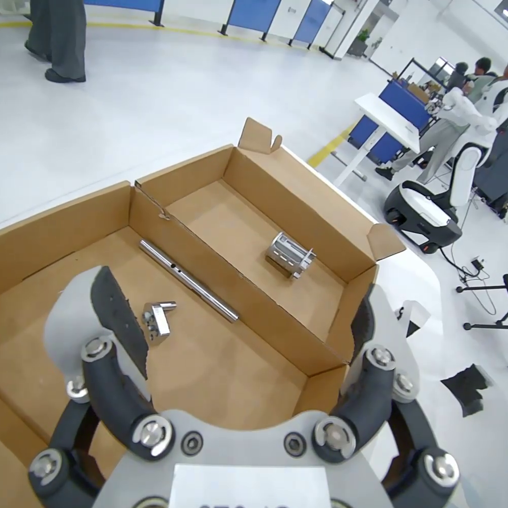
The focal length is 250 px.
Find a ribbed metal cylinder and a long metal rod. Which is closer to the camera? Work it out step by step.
Ribbed metal cylinder: pixel (290, 255), depth ≈ 35.7 cm
Long metal rod: pixel (188, 280), depth ≈ 29.5 cm
Compare the depths: 29.5 < 35.7
Closer: long metal rod
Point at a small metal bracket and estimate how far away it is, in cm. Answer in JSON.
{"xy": [157, 319], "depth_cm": 23.9}
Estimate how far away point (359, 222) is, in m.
0.58
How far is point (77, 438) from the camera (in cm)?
7.1
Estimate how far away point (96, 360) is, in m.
0.07
